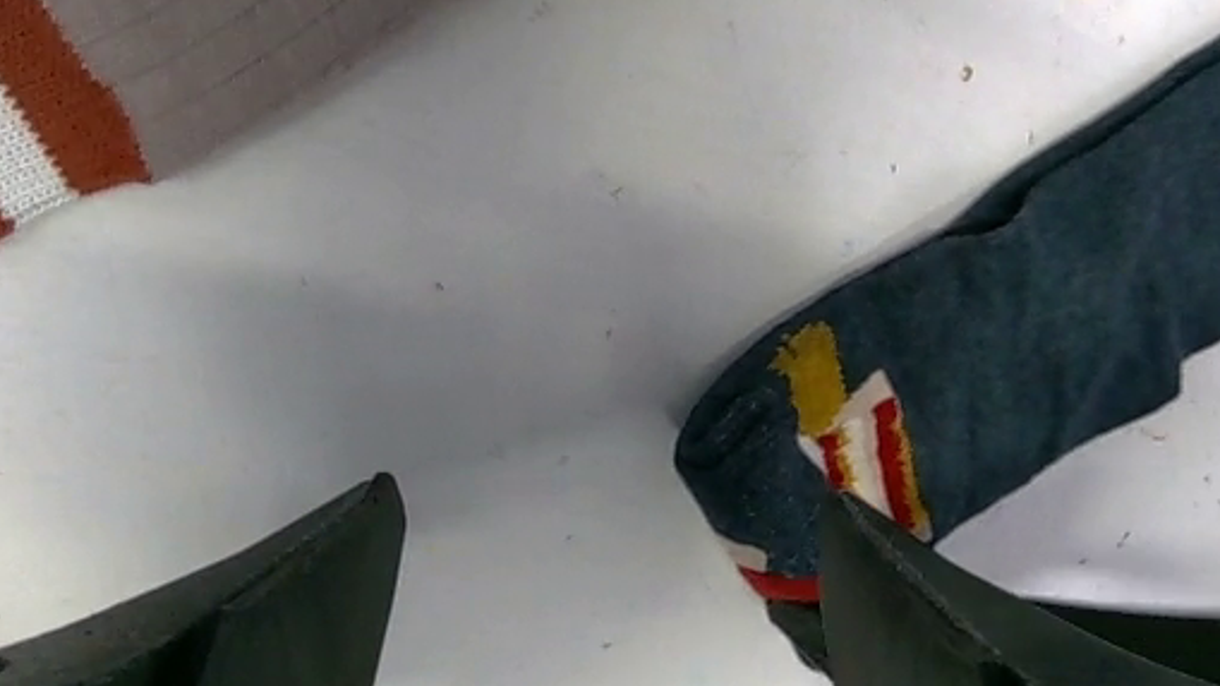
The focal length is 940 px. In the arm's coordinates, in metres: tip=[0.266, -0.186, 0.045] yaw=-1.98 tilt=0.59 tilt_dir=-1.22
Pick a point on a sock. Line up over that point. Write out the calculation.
Sock: at (931, 382)
Where the gripper would land: (527, 402)
Offset right in the picture ≈ 0.092 m
Offset up in the picture ≈ -0.010 m (measured in the arm's xy plane; from this camera angle, the point appears above the landing spot)
Picture right, in the arm's axes = (cos(yaw), sin(yaw)) = (cos(-1.98), sin(-1.98)) = (-0.398, -0.917)
Picture up, in the arm's axes = (-sin(yaw), cos(yaw)) = (0.917, -0.398)
Move = offset right × picture right + offset up × picture up = 0.092 × (-0.398, -0.917) + (-0.010) × (0.917, -0.398) = (-0.046, -0.080) m
New position = tip + move = (0.266, -0.186) + (-0.046, -0.080) = (0.220, -0.266) m
Length of the move = √((-0.046)² + (-0.080)²) = 0.092 m
Lined up before the move (within 0.02 m)? 0.092 ≥ 0.02, so no
